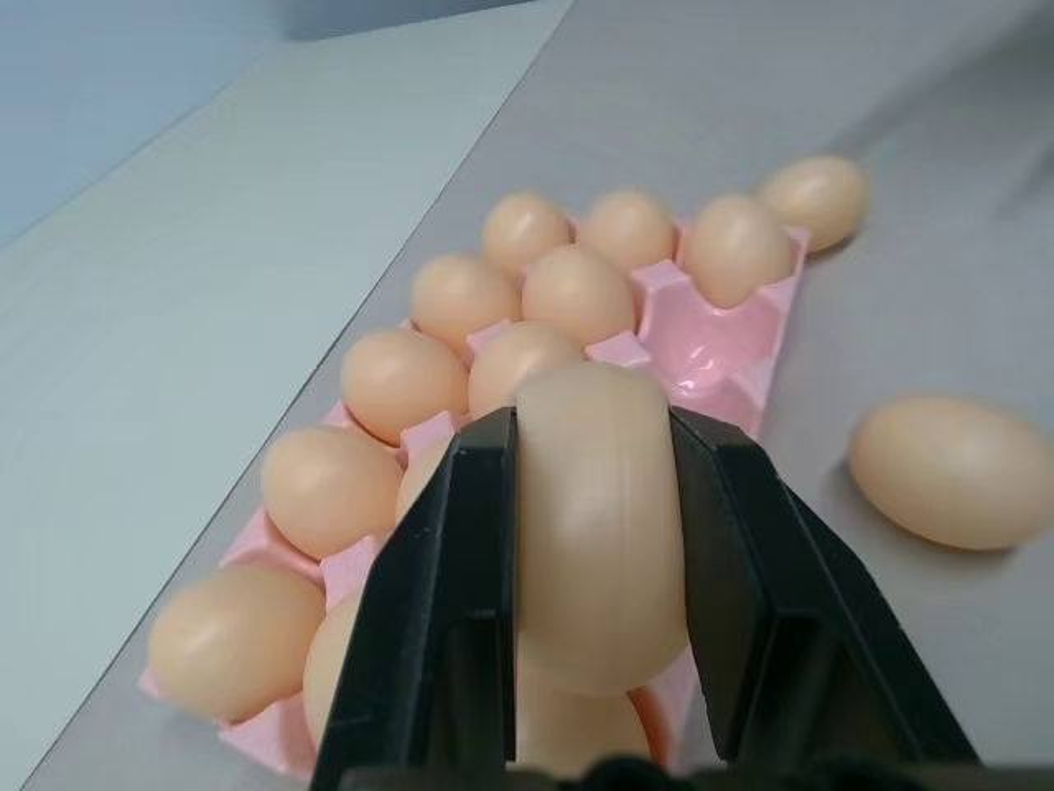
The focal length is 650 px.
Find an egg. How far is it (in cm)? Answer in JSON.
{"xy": [949, 465], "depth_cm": 15.9}
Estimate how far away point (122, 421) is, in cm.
30.8
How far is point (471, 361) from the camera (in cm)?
22.8
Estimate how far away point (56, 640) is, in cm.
22.3
